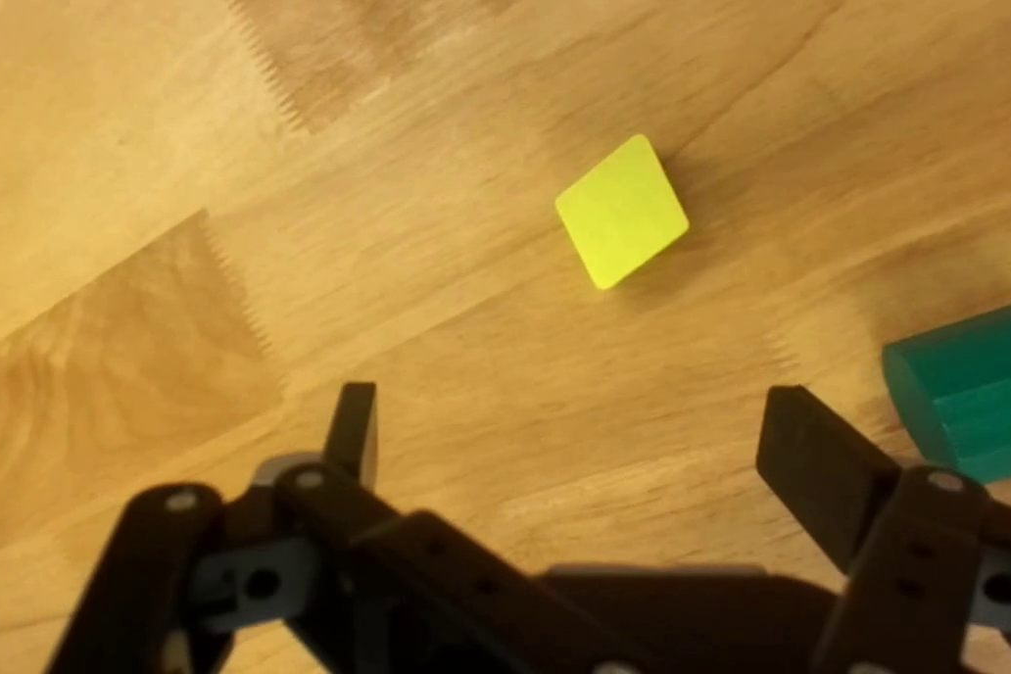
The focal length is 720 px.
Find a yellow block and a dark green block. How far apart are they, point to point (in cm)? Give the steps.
Yellow block: at (622, 212), depth ≈ 19.0 cm
Dark green block: at (984, 391), depth ≈ 16.8 cm
Offset across the image ≈ 9.1 cm
Depth offset = 19.0 - 16.8 = 2.2 cm
Distance = √(offset across the image² + depth offset²) = √(9.1² + 2.2²) = 9.4 cm
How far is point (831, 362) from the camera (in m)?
0.21
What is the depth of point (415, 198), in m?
0.24
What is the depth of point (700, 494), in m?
0.23
